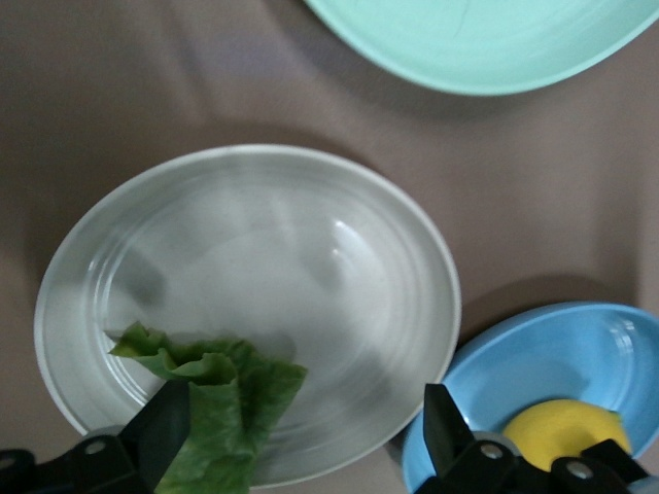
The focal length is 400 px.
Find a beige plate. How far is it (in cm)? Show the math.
Position in the image: (309, 268)
Edges: (59, 246), (443, 371)
Size in pixels = √((443 - 59)² + (371 - 246)²) = 404 px
Physical size ≈ 19.2 cm
Distance from the camera = focal length · physical size / size in pixels = 400 · 19.2 / 404 = 19.0 cm
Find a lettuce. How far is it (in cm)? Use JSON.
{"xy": [221, 411], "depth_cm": 20.4}
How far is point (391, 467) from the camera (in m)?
0.289
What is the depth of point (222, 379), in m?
0.202
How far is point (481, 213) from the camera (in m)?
0.214
